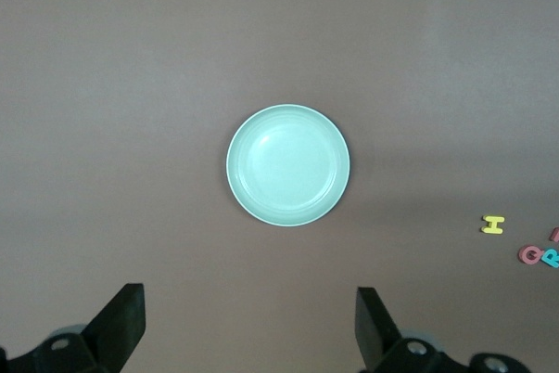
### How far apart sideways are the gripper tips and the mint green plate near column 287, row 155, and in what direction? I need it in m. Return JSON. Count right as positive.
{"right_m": 0.033}

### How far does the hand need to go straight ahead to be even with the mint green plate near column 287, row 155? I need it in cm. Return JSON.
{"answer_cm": 44.4}

